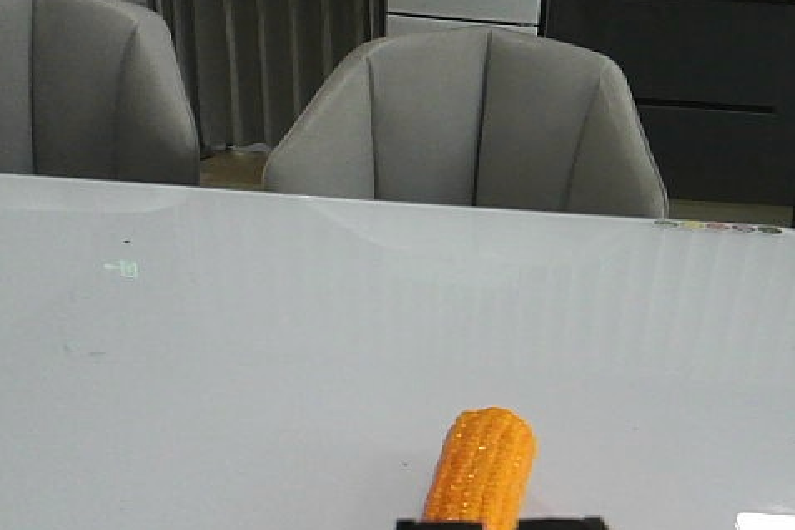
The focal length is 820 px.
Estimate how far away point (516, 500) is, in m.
0.378
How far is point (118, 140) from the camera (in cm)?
108.1
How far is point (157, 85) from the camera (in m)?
1.050
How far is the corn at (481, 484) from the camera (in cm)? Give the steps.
True size: about 4.5 cm
Opposite edges: (434, 471), (525, 498)
Apparent size = sqrt((525 - 434)^2 + (498 - 471)^2) = 95 px
Depth = focal length * true size / apparent size = 820 * 4.5 / 95 = 38.8 cm
